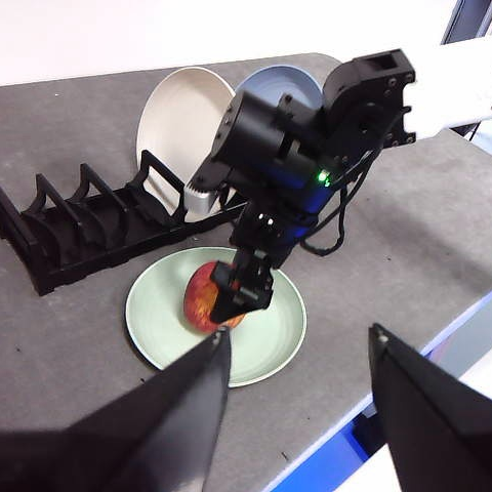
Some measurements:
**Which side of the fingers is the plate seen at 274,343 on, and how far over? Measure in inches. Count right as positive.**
-1.2

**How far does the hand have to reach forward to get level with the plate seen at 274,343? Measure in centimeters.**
34.4

